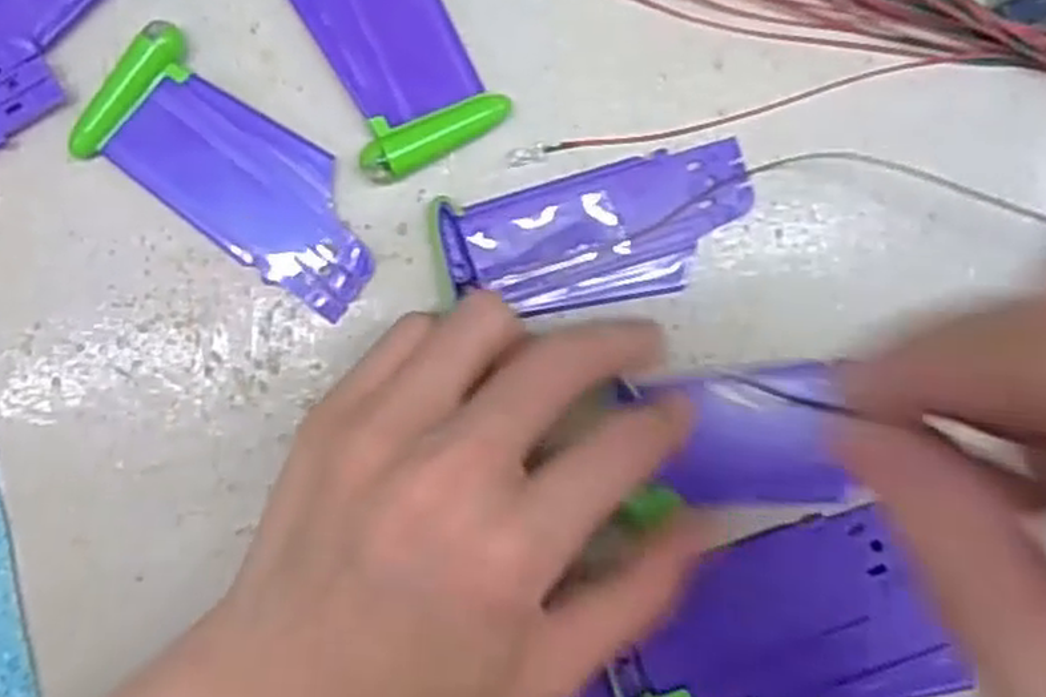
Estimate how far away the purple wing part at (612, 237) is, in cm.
26.7
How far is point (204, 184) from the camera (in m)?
0.261
